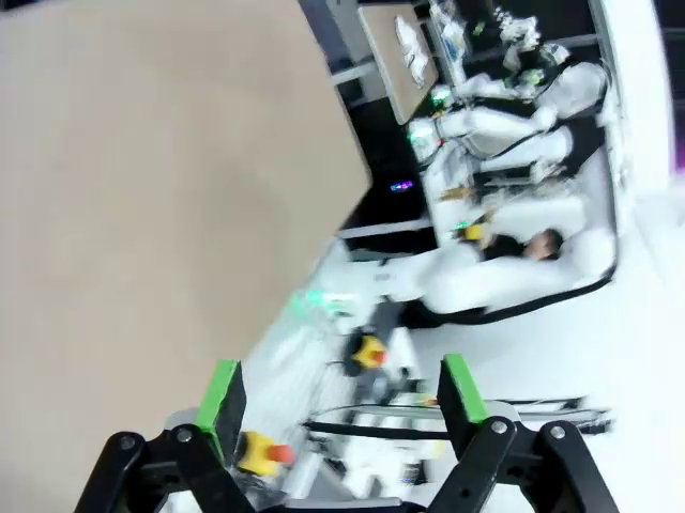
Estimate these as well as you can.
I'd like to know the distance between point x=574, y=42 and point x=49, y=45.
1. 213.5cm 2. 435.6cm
2
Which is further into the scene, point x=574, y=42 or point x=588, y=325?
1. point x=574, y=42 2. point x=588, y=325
1
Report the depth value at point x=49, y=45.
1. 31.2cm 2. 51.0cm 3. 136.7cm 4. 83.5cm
1
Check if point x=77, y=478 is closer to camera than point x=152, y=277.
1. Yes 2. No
1
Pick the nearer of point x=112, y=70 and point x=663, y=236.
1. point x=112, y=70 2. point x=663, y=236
1
